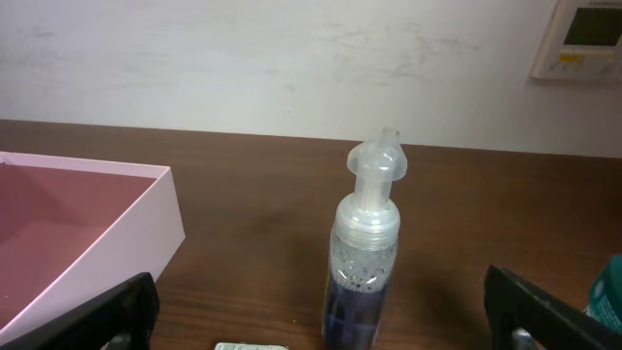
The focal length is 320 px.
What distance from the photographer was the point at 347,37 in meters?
0.54

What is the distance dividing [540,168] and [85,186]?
27.08 inches

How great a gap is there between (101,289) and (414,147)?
0.54 meters

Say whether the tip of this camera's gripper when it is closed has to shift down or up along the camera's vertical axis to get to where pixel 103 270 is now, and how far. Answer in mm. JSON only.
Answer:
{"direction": "down", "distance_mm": 35}

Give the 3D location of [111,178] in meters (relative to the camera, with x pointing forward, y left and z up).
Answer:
(0.328, 0.206, -0.005)

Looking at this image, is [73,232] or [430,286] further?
[73,232]

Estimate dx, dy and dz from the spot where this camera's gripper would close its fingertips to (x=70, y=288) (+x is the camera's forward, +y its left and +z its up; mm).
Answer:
(105, 152, -38)

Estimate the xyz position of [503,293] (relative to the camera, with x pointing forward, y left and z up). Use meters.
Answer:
(0.081, -0.051, -0.031)

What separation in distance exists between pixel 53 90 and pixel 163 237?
20.98 inches

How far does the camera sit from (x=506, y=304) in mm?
78

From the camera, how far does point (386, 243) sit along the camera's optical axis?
0.19m

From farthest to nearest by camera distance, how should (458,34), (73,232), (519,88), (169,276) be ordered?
(519,88)
(458,34)
(73,232)
(169,276)

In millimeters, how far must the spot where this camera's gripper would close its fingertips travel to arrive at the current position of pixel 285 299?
220

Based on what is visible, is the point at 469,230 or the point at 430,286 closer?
the point at 430,286

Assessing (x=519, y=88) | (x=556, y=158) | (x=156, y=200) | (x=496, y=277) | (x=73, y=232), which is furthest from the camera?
(x=556, y=158)

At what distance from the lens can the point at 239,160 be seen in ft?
1.76

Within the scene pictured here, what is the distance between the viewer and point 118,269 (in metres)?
0.24

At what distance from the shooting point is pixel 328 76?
572 millimetres

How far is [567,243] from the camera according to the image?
0.38 metres

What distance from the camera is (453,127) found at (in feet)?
1.97

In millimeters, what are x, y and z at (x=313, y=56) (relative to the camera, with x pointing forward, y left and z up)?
(557, -9, 207)

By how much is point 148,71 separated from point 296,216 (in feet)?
1.38

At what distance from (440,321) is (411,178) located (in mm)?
262

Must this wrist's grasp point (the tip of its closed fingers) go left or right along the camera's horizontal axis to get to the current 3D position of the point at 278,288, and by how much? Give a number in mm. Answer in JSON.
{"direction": "left", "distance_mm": 29}

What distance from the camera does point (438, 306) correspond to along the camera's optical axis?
0.30m

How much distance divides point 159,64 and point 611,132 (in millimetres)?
851

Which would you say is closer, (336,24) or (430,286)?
(430,286)
